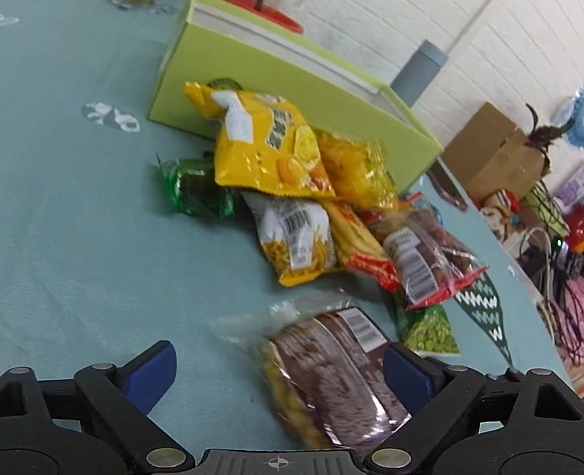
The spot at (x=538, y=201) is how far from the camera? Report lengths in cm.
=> 102.7 centimetres.
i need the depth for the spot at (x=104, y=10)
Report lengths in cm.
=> 42.5 centimetres.
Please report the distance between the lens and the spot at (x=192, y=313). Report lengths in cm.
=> 19.4 centimetres.
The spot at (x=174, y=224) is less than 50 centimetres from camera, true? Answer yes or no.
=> Yes.
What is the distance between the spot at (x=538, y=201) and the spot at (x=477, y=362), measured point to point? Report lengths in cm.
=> 96.4 centimetres.
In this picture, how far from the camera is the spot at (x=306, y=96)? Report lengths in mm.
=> 315 millimetres.
